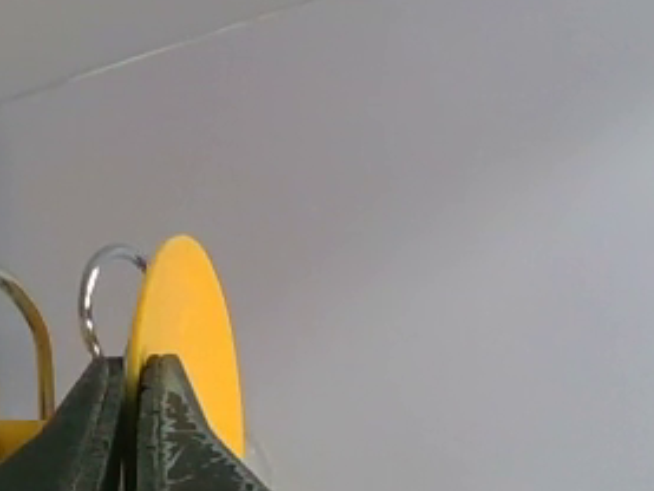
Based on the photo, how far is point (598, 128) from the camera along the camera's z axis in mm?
813

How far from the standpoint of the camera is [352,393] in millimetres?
788

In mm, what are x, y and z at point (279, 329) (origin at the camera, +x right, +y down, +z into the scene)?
(-43, 73, 813)

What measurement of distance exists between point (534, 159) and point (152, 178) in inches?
13.73

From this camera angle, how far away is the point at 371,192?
2.737 ft

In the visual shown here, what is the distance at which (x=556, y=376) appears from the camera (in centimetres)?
76.7

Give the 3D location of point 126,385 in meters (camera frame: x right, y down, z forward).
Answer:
(-0.028, 0.019, 0.125)

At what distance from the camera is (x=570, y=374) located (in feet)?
2.51

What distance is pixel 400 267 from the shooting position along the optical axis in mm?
811

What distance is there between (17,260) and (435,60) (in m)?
0.44

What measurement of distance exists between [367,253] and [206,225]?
15.2 centimetres

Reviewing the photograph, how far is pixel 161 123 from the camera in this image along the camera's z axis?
89.0 cm

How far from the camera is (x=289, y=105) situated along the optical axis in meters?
0.87

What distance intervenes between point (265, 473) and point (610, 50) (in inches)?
18.38

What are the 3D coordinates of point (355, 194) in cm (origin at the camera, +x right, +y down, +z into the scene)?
(2.3, -4.6, 83.6)

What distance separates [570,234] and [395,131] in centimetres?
17.4

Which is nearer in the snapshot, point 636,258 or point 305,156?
point 636,258

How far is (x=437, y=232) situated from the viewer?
32.04 inches

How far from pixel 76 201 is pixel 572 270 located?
0.46 metres
